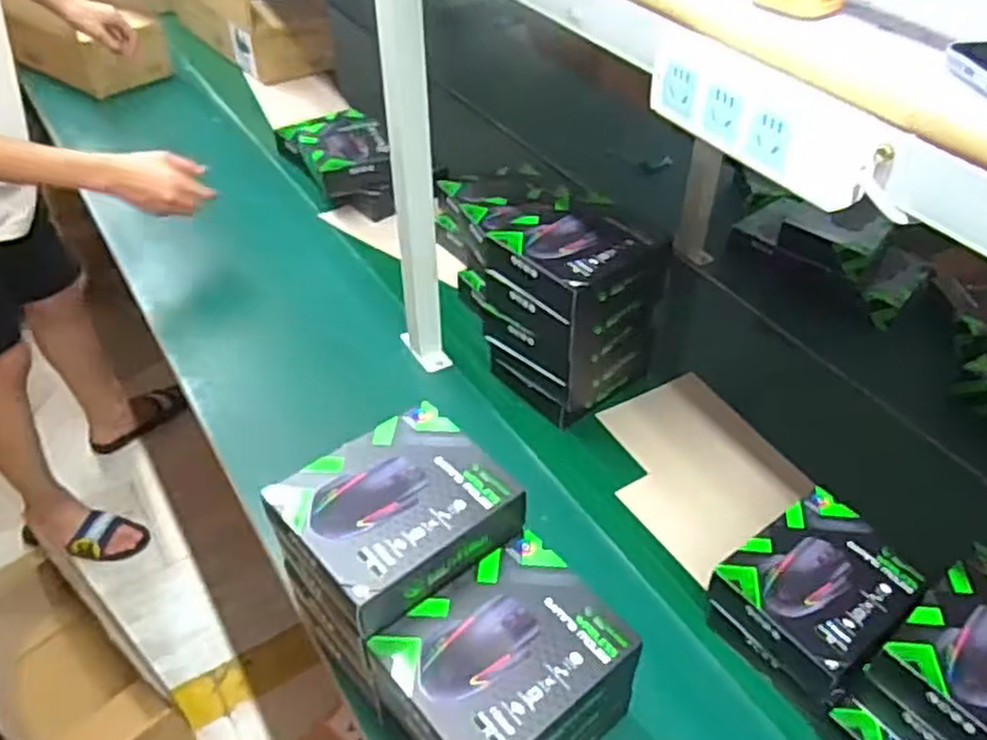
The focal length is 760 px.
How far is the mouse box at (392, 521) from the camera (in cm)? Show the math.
Edge pixels: (304, 571), (480, 448)
Real size ≈ 20.0 cm
Size in the image = sqrt((480 - 304)^2 + (571 - 448)^2) = 215 px
Distance = focal length * real size / size in the image = 760 * 20.0 / 215 = 70.7 cm
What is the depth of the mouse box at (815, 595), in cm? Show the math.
Edge pixels: (865, 521), (744, 653)
Real size ≈ 19.3 cm
Size in the image = sqrt((865 - 744)^2 + (653 - 521)^2) = 179 px
Distance = focal length * real size / size in the image = 760 * 19.3 / 179 = 81.9 cm
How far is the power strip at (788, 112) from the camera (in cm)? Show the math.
Edge pixels: (653, 57), (890, 176)
Real size ≈ 17.0 cm
Size in the image = sqrt((890 - 653)^2 + (176 - 57)^2) = 265 px
Distance = focal length * real size / size in the image = 760 * 17.0 / 265 = 48.8 cm
